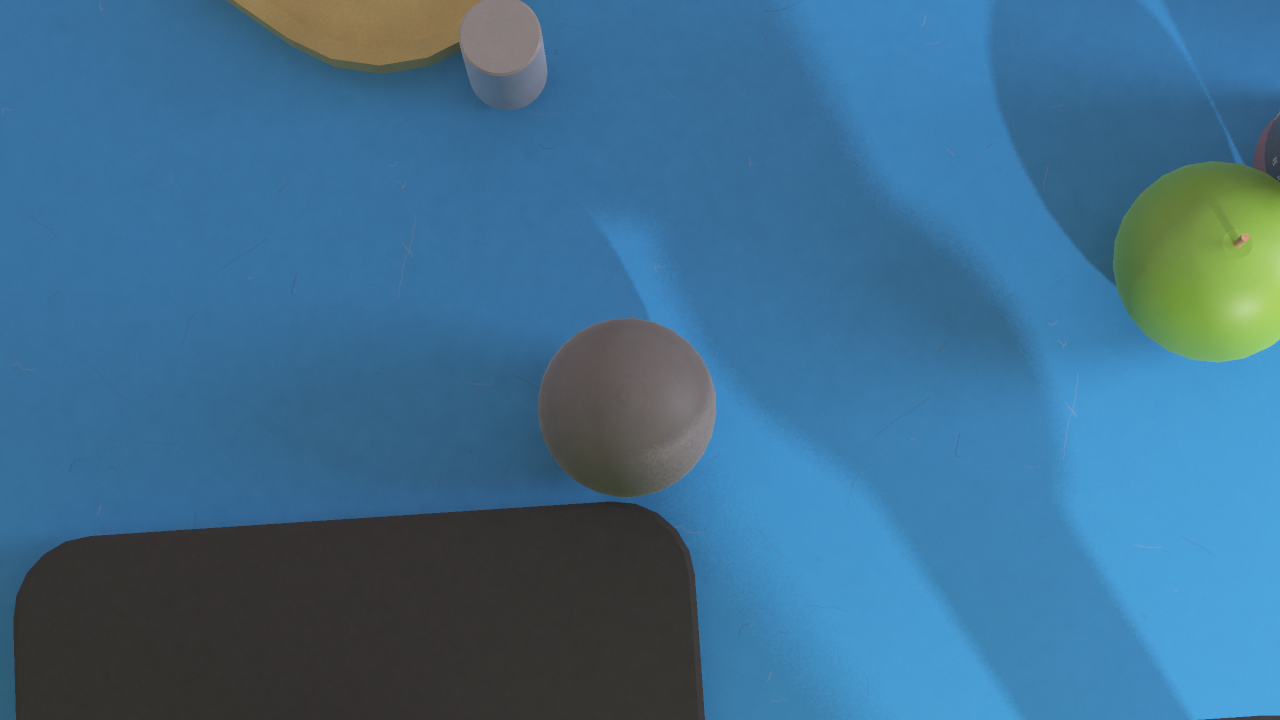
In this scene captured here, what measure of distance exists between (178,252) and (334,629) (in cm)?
13.7

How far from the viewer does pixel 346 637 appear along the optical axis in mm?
769

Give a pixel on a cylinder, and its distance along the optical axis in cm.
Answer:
(503, 53), 76.2 cm

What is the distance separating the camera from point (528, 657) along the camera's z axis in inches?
30.25

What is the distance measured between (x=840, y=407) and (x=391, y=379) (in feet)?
0.487

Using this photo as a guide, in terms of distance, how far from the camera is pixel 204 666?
0.768 meters

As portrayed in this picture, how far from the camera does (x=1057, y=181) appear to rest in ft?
2.628

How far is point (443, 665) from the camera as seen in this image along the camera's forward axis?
76.8 cm

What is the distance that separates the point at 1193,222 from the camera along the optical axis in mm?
741

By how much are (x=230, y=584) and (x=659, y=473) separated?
5.72 inches

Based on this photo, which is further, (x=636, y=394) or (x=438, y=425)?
(x=438, y=425)

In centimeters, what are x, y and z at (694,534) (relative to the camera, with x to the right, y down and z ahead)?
(1.8, 5.7, 78.4)

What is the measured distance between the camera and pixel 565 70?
807 mm

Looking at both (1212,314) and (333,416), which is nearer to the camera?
(1212,314)

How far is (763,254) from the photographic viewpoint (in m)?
0.798

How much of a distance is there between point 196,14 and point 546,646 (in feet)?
0.801

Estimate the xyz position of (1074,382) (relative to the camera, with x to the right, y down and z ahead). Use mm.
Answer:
(143, 7, 791)
